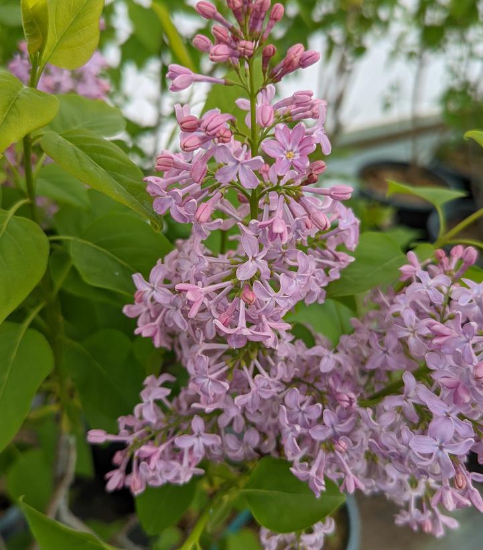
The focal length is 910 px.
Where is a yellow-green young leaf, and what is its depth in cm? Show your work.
Position in the image: (59, 533)
Endpoints: (20, 507), (114, 549)
Apparent span = √((114 - 20)² + (549 - 507)²) = 103 px
Physical span ≈ 3.4 cm
Depth = focal length × physical span / apparent span = 910 × 3.4 / 103 = 30.0 cm
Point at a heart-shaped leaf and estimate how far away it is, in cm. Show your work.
Position in the image: (287, 498)
Endpoints: (246, 484), (331, 512)
Apparent span = √((331 - 246)² + (512 - 484)²) = 89 px
Physical span ≈ 3.1 cm
Depth = focal length × physical span / apparent span = 910 × 3.1 / 89 = 31.7 cm
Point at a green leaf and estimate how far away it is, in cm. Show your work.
Position in the image: (100, 167)
Endpoints: (48, 132), (161, 218)
Apparent span = √((161 - 48)² + (218 - 132)²) = 142 px
Physical span ≈ 4.5 cm
Depth = focal length × physical span / apparent span = 910 × 4.5 / 142 = 28.8 cm
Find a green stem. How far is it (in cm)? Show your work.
Position in the image: (254, 137)
Endpoints: (251, 59), (255, 219)
Apparent span = √((255 - 251)² + (219 - 59)²) = 160 px
Physical span ≈ 5.0 cm
Depth = focal length × physical span / apparent span = 910 × 5.0 / 160 = 28.4 cm
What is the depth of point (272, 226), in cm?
26.5
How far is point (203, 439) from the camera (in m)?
0.304
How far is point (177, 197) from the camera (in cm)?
27.4
